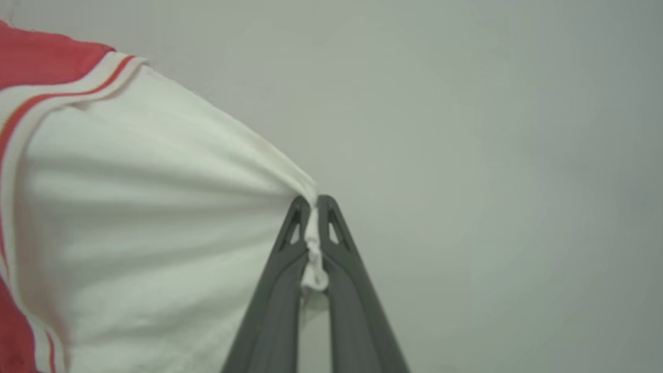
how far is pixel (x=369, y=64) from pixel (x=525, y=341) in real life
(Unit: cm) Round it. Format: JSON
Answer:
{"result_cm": 44}
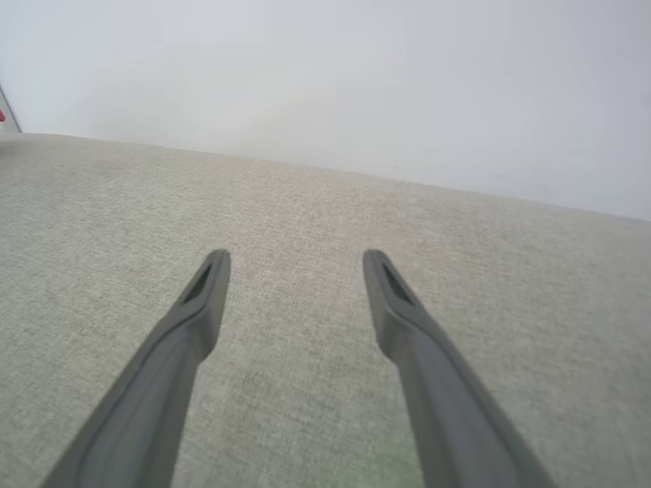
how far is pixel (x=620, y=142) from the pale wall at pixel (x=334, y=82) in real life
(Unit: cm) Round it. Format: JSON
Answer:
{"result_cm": 36}
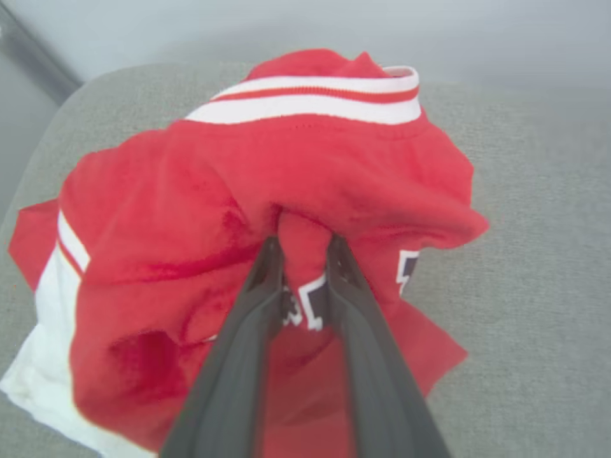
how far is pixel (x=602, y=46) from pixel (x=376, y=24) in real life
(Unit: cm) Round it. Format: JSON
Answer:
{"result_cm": 29}
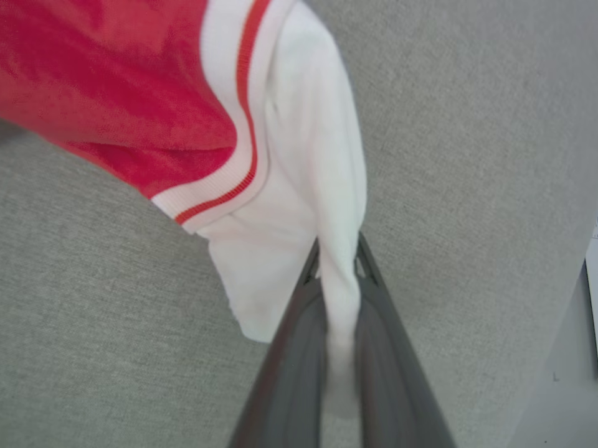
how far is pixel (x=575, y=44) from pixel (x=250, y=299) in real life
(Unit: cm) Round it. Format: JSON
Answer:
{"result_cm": 31}
